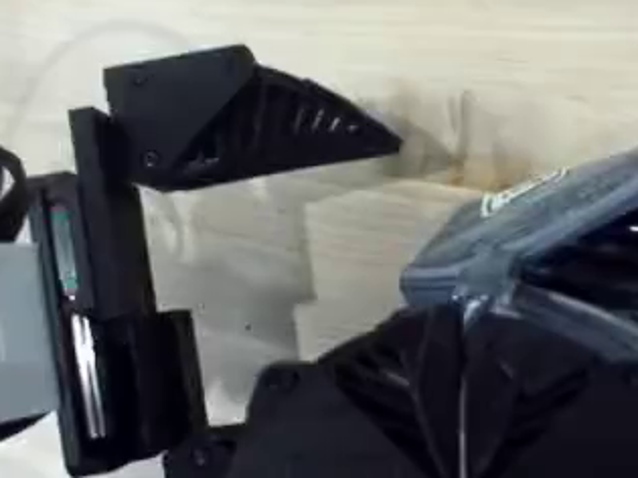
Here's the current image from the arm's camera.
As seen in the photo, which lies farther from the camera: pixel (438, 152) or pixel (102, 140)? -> Pixel (438, 152).
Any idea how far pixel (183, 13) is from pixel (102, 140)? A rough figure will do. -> 18 cm.
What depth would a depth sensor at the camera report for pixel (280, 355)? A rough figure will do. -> 38 cm.
